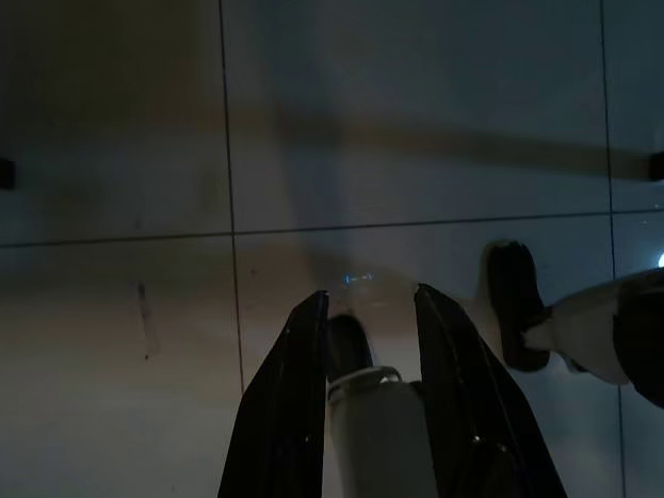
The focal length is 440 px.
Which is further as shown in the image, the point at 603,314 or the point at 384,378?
the point at 603,314

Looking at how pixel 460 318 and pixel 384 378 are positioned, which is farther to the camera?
pixel 384 378

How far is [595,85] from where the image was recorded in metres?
0.668

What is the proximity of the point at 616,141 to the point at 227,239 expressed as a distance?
62.3 cm

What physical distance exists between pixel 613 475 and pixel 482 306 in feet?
1.106

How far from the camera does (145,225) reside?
24.34 inches

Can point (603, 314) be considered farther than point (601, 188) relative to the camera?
No

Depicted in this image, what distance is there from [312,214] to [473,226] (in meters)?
0.243

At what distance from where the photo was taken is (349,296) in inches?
25.06

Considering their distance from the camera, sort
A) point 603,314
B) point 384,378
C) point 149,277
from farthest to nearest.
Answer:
point 149,277 → point 603,314 → point 384,378

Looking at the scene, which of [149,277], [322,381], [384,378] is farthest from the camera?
[149,277]

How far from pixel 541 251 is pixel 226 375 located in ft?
1.665

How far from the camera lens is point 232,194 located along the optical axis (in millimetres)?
625

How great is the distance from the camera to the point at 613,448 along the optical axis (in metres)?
0.674

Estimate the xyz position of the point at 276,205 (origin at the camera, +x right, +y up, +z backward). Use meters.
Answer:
(-0.081, 0.063, -0.631)

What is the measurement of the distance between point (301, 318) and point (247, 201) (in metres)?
0.548

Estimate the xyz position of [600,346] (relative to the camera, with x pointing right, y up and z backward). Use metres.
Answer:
(0.255, -0.092, -0.406)

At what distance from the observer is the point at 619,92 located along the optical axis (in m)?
0.674

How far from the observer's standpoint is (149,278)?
619 mm

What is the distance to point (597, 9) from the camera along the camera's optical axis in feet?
2.182

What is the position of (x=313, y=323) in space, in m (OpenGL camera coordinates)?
(-0.004, -0.016, -0.094)

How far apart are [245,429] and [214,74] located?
64.2 cm

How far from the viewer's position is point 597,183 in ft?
2.160
